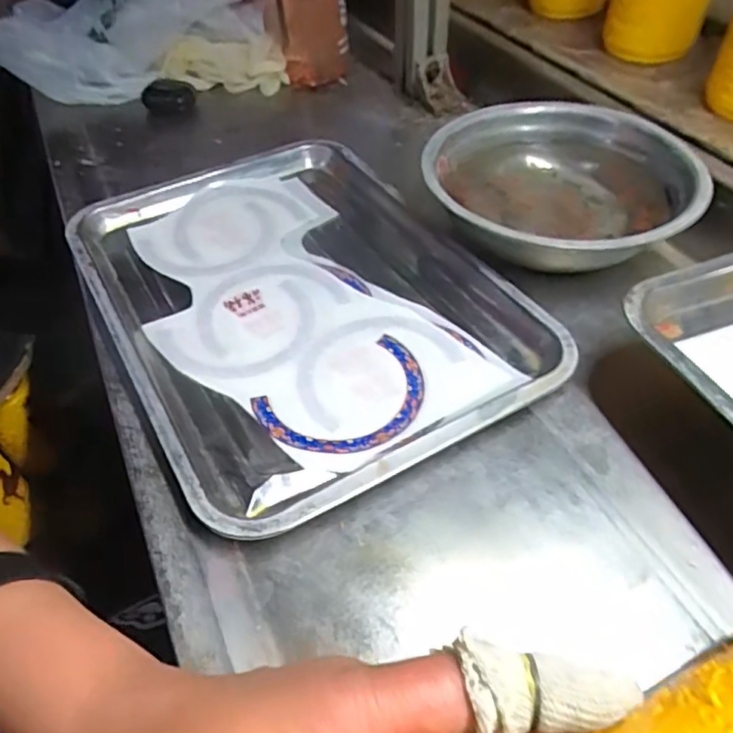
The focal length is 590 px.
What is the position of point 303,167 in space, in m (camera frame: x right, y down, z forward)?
(-0.065, -0.203, 0.608)

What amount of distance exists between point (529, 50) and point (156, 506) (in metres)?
0.68

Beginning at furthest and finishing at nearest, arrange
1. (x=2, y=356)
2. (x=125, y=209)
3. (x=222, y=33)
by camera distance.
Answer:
(x=222, y=33)
(x=2, y=356)
(x=125, y=209)

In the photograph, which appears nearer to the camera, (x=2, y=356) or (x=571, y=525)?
(x=571, y=525)

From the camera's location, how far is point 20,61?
0.65 meters

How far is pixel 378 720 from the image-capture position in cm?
16.5

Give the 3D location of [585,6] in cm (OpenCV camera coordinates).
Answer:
(29.7, -49.0, 84.2)

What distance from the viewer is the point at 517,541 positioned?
323mm

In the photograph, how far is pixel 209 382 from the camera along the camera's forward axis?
39.4 cm

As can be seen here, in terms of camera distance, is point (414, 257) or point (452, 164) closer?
point (414, 257)

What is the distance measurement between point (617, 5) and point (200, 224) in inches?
21.98

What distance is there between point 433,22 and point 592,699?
0.74m

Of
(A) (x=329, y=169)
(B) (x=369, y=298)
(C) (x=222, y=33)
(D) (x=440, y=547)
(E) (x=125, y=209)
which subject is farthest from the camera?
(C) (x=222, y=33)

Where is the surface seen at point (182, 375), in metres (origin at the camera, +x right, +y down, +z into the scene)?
(-0.124, 0.006, 0.393)

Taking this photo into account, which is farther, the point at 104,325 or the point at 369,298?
the point at 369,298

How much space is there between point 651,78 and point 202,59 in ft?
1.78

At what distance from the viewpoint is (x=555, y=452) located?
36.3 centimetres

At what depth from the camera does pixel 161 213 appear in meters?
0.55

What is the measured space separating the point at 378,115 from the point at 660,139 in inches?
13.01

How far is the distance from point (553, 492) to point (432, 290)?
0.601ft

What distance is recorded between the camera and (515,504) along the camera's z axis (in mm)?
339

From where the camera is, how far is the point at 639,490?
360 mm

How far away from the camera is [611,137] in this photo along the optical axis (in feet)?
1.73
